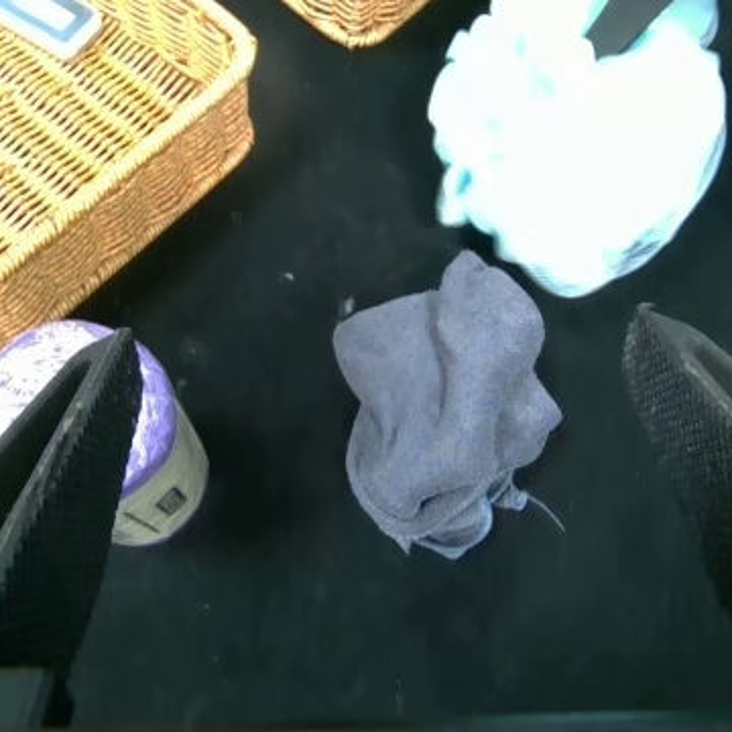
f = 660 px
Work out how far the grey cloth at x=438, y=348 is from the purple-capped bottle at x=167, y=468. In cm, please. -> 12.9 cm
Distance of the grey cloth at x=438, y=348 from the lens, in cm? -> 28.7 cm
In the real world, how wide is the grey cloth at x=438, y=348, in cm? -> 9.5 cm
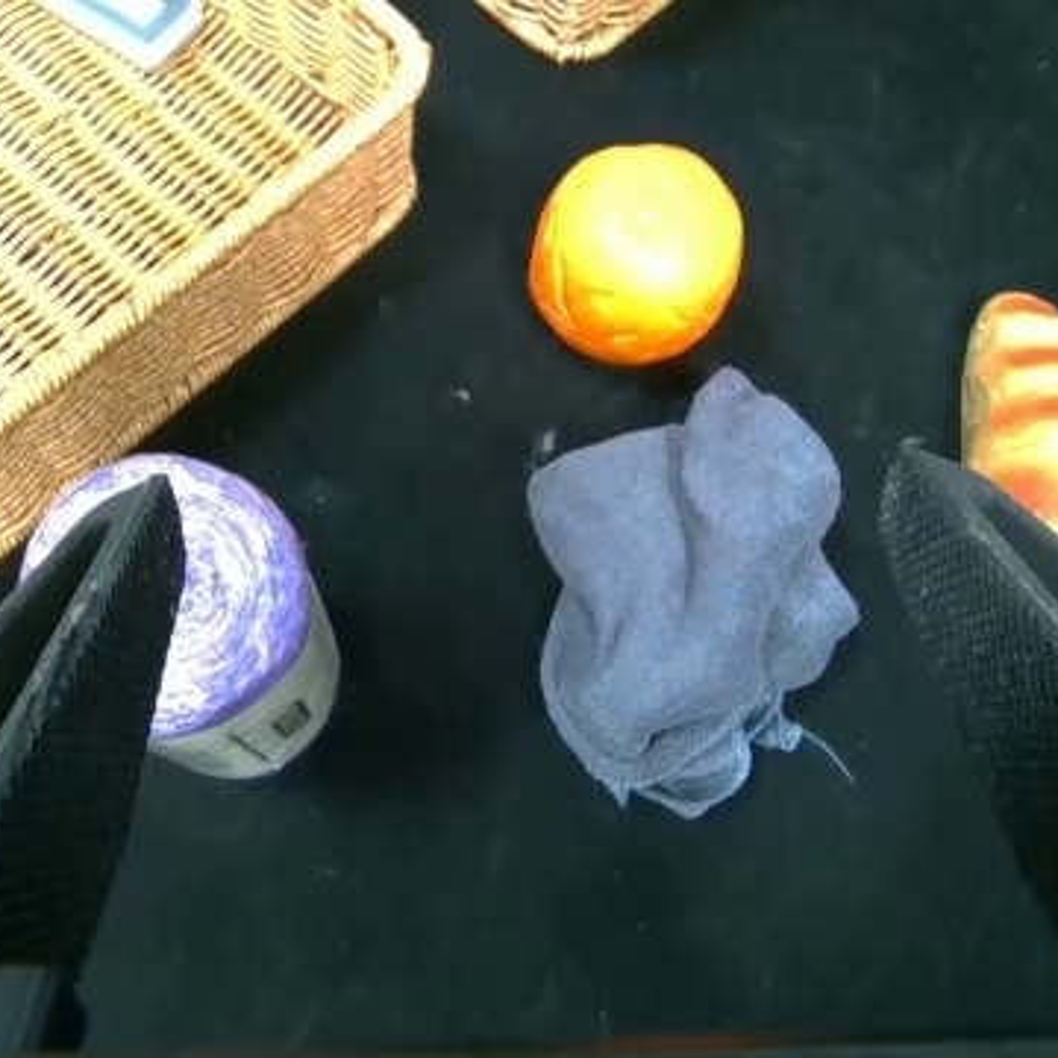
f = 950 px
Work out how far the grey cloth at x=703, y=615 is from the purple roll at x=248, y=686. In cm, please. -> 12.9 cm
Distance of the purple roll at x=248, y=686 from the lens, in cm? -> 20.0 cm
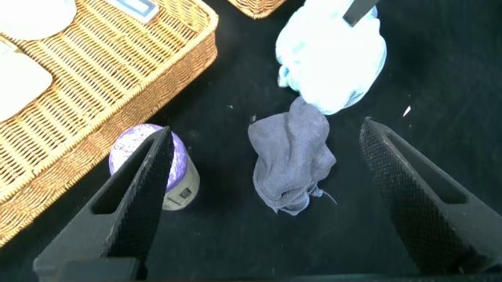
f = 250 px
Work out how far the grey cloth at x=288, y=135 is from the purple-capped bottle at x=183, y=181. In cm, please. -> 12.9 cm
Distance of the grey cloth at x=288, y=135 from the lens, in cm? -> 28.7 cm
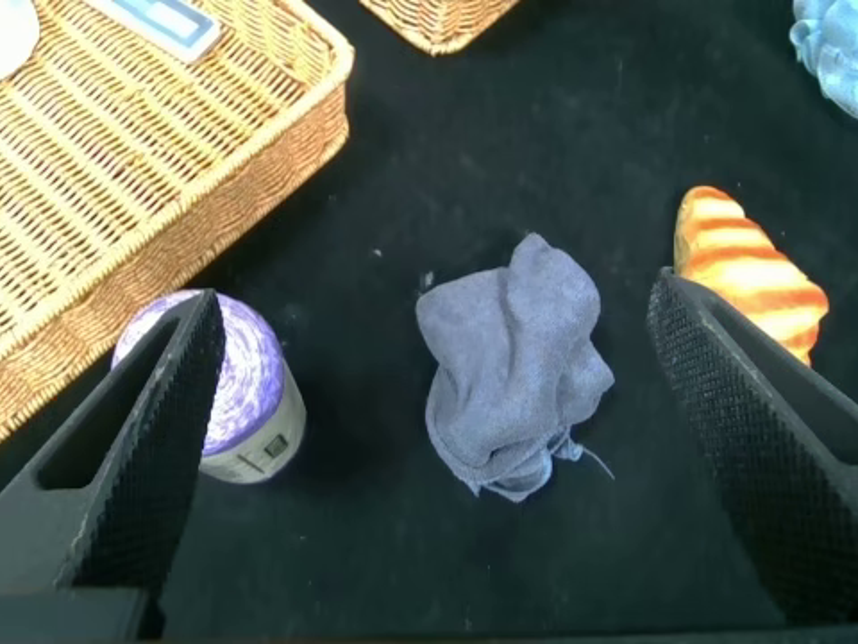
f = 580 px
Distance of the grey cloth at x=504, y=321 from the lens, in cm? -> 29.0 cm
